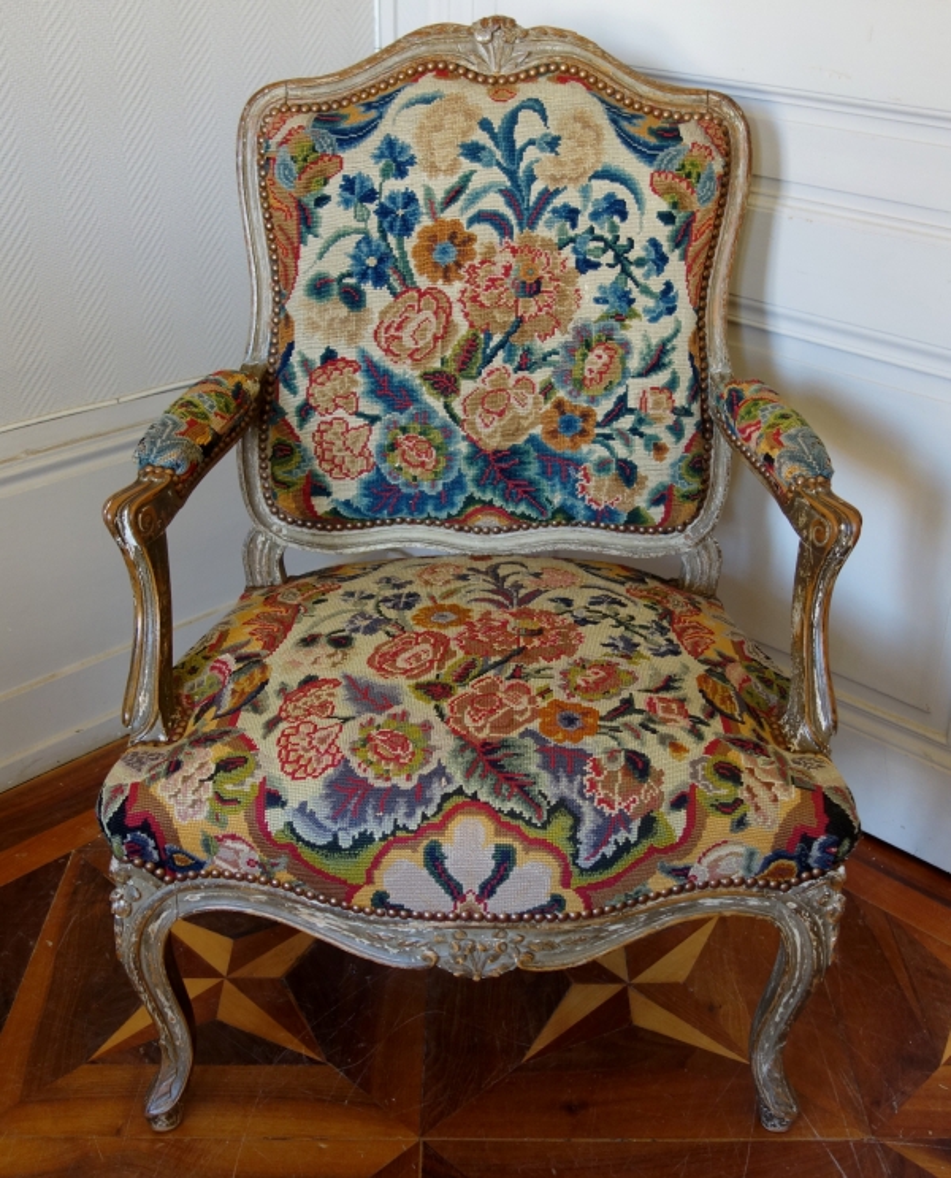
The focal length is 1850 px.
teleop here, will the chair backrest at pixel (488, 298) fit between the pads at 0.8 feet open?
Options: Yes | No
No
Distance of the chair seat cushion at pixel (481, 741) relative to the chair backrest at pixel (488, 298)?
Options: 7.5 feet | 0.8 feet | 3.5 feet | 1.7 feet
1.7 feet
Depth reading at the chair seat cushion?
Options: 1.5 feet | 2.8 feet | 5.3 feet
5.3 feet
